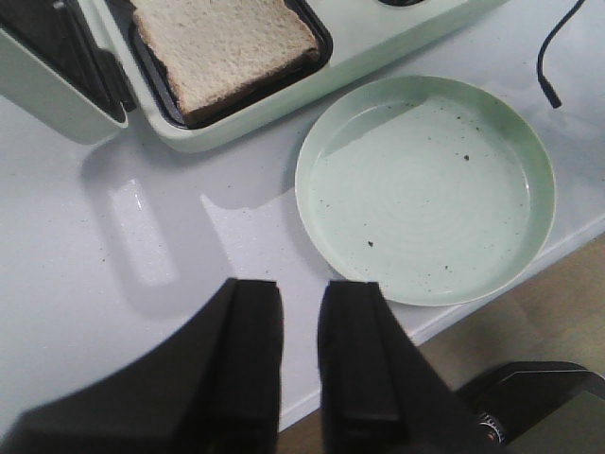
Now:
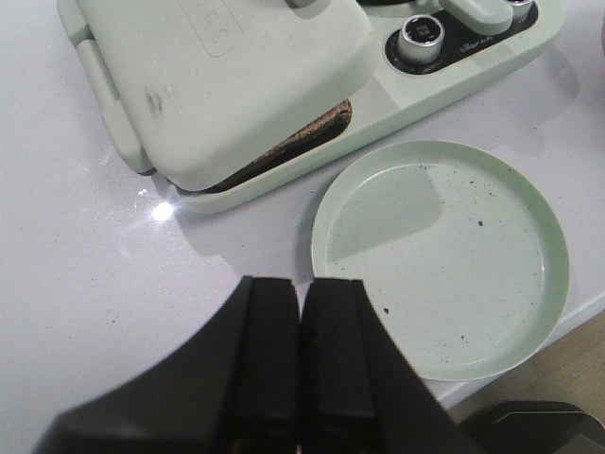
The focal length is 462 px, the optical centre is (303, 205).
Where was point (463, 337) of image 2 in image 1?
[447, 267]
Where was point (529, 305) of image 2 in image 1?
[514, 235]
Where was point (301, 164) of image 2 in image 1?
[282, 99]
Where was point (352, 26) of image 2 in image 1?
out of view
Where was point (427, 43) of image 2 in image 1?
out of view
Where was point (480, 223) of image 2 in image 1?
[466, 158]
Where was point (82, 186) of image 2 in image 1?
hidden
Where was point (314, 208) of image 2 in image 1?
[299, 149]
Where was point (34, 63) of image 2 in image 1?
hidden
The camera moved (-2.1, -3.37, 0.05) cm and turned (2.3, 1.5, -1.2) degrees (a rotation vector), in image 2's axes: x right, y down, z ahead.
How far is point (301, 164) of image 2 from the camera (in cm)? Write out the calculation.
In image 1: (282, 99)
Lens distortion: small
Without the rotation = (282, 99) rotated by (-2.3, -1.5, 1.2) degrees = (272, 118)
Parallax in y = 118 - 164 = -46 px
Pixels from centre = 118 - 205 = -87 px
Depth = (focal length · move down - pixels from centre · move ahead) / parallax = (462 · (-3.37) - (-87) · 0.05) / (-46) = (-1556.94 - (-4.35)) / (-46) = -1552.59 / (-46) = 33.8 cm
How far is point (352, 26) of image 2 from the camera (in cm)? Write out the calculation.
In image 1: out of view, so can't triangulate
Depth by eye ≈ 28.0 cm
